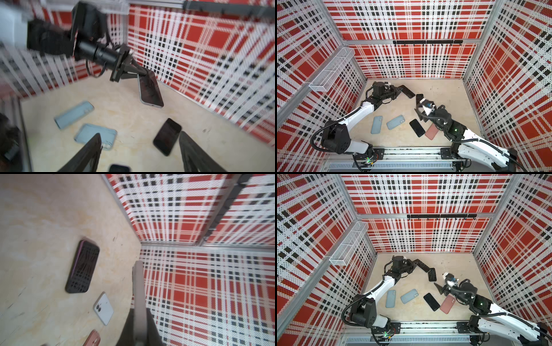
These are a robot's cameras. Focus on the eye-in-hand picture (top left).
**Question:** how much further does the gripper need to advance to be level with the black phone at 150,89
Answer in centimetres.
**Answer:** 17.6 centimetres in the pointing direction.

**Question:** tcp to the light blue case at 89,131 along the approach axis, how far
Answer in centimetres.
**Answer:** Roughly 21.7 centimetres ahead of the tips.

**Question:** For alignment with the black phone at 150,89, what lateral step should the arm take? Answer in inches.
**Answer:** Something like 1.3 inches right.

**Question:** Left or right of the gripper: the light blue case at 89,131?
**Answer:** Left, no doubt.

